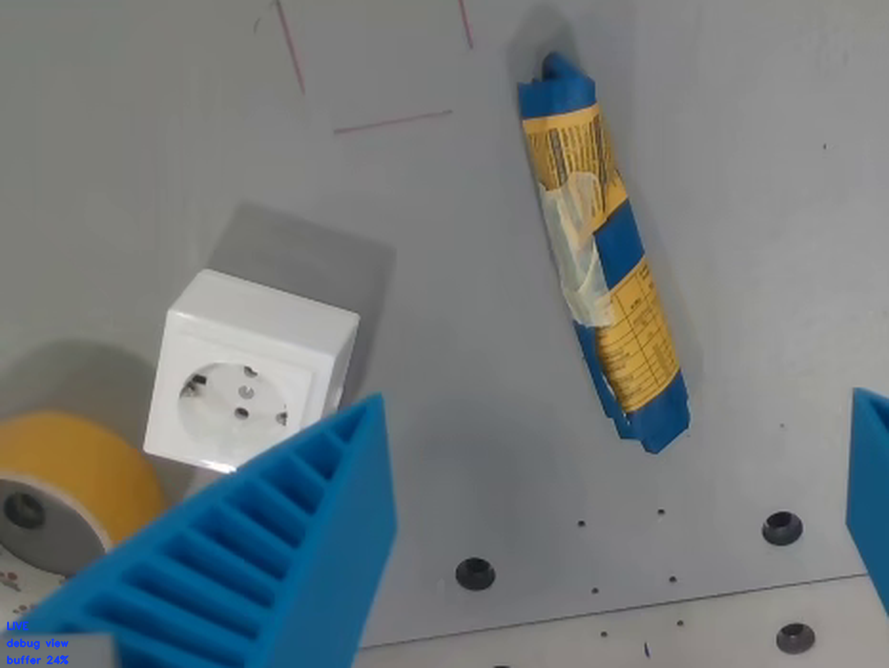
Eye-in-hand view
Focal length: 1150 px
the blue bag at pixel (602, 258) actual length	15.5 centimetres.
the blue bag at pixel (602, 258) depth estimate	42.9 centimetres.
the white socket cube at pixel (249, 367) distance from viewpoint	45.2 centimetres.
